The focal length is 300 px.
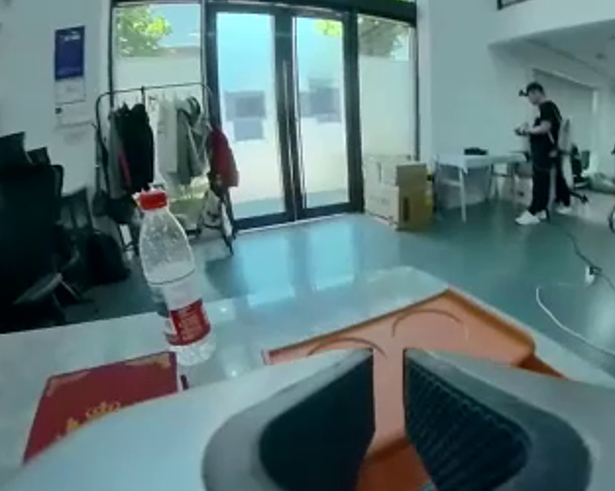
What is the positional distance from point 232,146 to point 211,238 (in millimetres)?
984

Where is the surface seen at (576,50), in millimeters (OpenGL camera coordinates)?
(4400, 3297, -2980)

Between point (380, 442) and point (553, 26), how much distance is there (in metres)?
4.450

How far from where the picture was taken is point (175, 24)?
2465mm

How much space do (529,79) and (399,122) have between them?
2.711 meters

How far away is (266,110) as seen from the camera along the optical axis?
2999mm

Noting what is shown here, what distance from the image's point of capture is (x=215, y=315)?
53.3 centimetres

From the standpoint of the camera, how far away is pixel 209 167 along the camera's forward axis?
263.8 centimetres

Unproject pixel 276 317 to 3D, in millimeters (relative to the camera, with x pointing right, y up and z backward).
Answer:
(-54, -120, -507)

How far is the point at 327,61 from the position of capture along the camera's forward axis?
2.991m

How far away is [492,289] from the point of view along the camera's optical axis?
5.505 feet

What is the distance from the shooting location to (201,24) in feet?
8.203

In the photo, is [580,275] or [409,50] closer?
[580,275]

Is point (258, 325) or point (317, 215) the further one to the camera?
point (317, 215)

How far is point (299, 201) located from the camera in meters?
3.402

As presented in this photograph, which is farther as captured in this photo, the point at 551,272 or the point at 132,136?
the point at 132,136

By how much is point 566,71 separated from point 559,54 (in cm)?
46.5
